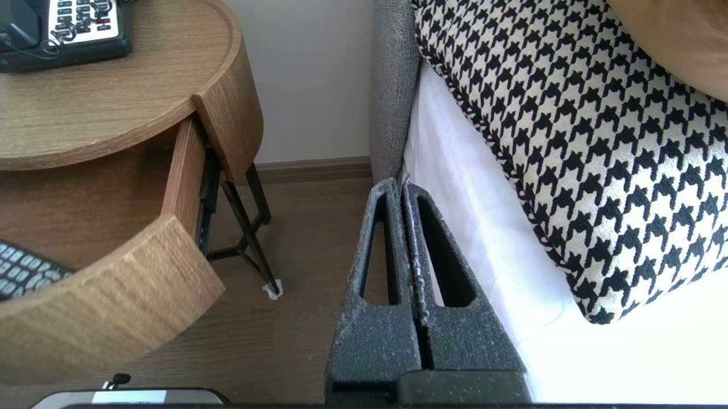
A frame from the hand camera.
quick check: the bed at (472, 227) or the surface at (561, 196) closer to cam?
the surface at (561, 196)
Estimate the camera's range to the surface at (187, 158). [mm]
around 389 mm
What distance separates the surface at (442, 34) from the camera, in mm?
around 283 mm
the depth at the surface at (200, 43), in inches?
around 17.5 in
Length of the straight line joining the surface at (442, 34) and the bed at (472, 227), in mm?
around 152 mm
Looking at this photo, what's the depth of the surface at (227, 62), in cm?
around 40.4 cm
